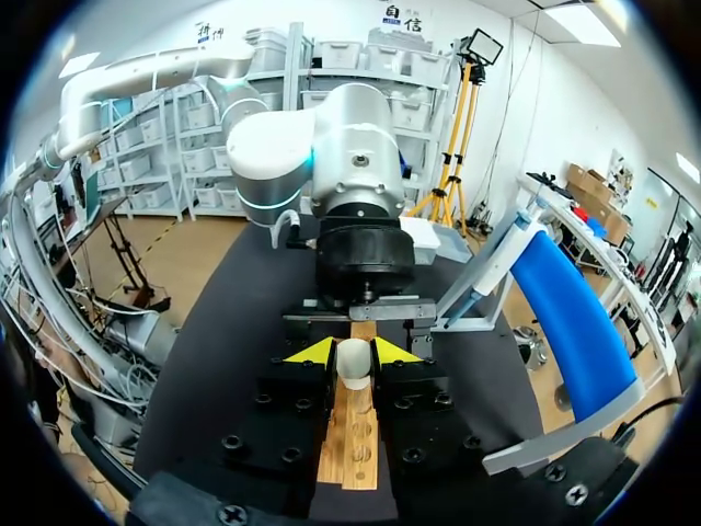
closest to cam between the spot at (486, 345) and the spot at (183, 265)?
The spot at (486, 345) is closer to the camera.
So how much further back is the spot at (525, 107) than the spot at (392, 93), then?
Looks like 31 centimeters.
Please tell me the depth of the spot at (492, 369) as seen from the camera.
Roughly 34 centimeters from the viewpoint.
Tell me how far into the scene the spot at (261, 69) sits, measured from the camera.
Its depth is about 123 centimeters.
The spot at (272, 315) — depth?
Somewhere near 41 centimeters.
